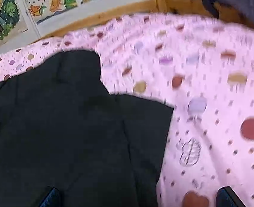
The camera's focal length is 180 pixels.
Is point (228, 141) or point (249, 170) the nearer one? point (249, 170)
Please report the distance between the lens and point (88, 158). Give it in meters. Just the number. 0.134
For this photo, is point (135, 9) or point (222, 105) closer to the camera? point (222, 105)
